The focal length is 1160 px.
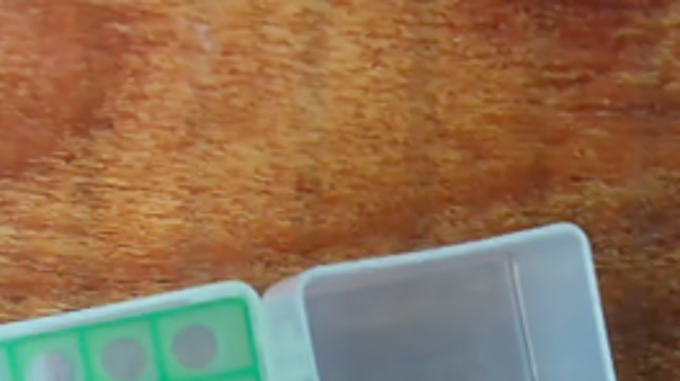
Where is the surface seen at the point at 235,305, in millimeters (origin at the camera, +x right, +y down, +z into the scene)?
(-25, 28, 282)

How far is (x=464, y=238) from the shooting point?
422mm

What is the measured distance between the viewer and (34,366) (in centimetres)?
27.8

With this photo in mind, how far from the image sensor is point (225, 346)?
281mm

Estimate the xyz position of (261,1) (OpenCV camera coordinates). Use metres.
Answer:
(-0.028, -0.068, 0.423)

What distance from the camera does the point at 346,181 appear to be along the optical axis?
421 mm

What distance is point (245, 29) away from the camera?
42.2 cm

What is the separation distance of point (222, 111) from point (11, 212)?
8.5cm

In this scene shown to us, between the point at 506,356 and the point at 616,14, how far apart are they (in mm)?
129

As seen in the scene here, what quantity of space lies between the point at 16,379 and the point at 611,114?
0.793 feet

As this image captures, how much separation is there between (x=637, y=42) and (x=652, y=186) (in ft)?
0.17

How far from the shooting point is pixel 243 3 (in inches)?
16.63

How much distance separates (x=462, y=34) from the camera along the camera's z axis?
0.43 meters

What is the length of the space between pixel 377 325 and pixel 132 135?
112mm

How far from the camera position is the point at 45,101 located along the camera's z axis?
0.42 meters

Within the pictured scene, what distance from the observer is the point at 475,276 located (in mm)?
415

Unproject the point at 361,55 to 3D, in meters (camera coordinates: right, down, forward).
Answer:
(0.008, -0.048, 0.424)

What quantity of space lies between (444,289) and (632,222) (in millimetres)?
72
